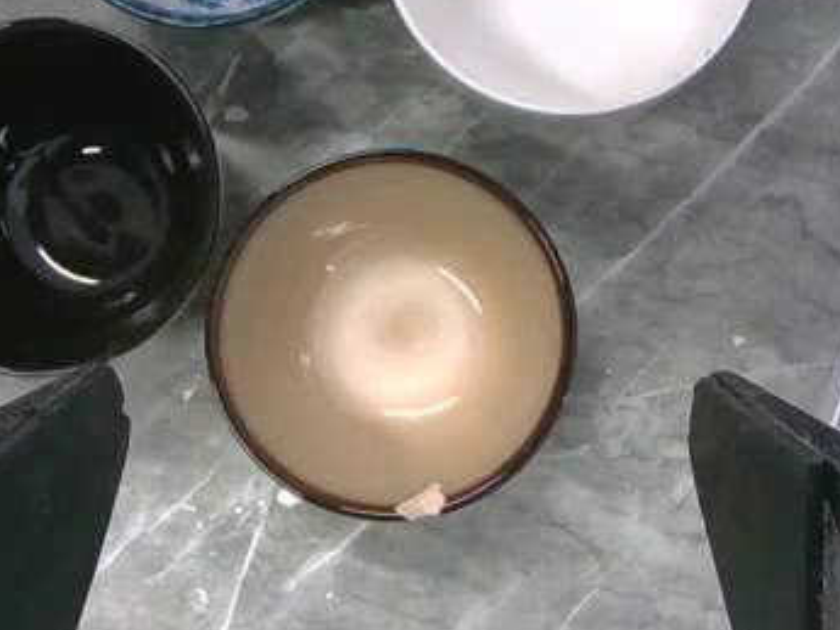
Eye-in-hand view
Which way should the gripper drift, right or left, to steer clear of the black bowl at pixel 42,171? Right
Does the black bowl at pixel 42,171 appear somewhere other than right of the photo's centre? Yes
